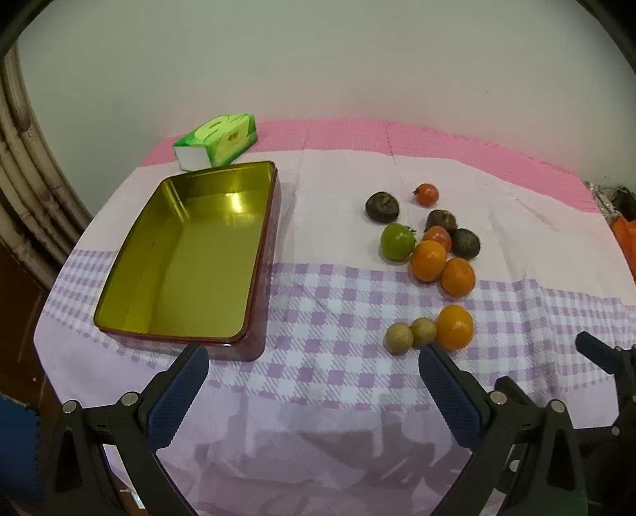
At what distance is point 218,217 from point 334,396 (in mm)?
257

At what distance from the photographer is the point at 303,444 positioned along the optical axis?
0.15 m

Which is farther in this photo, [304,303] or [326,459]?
[304,303]

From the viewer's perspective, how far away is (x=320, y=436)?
0.520ft

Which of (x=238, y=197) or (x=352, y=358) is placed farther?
(x=238, y=197)

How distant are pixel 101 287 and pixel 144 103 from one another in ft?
1.72

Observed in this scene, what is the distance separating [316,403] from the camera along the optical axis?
6.94 inches

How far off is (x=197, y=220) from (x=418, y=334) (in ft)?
0.99

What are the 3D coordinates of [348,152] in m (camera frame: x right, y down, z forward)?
(0.053, -0.184, 0.407)

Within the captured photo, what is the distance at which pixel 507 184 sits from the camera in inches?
14.03

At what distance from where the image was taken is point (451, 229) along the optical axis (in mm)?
263

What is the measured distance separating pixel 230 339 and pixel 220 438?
0.09 metres

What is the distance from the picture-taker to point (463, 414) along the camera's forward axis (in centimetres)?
6.1

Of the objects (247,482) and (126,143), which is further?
(126,143)

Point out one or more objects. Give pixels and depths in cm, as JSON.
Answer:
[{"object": "green tissue pack", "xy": [219, 139], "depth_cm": 36.2}, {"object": "empty gold-lined tin", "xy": [184, 260], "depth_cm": 27.2}]

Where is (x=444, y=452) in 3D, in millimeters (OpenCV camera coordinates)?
(106, 157, 140)

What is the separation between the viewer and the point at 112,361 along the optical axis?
0.19 m

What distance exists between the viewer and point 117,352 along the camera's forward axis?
19.8cm
